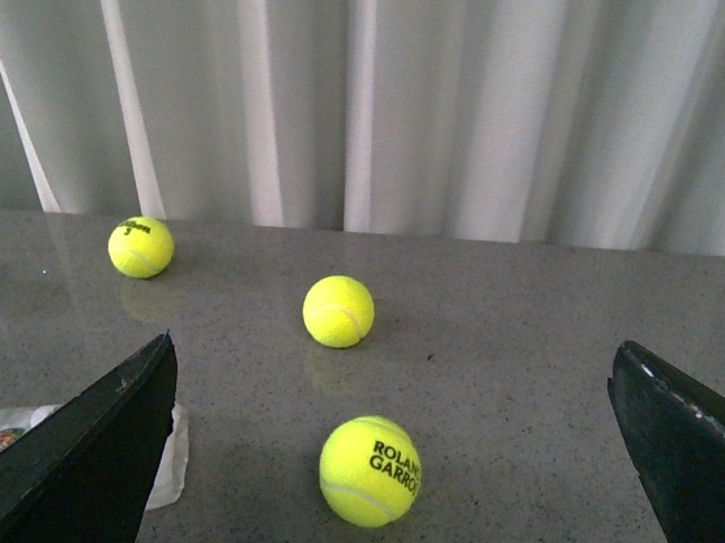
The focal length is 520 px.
<question>Tell me whether the ball at (370, 464) is above or below the gripper axis in the wrist view, and how far.</question>
<answer>0.213 m down</answer>
<question>How far forward, along the gripper's axis, is the ball at (370, 464) from the tips of the jaws?</question>
<answer>0.131 m</answer>
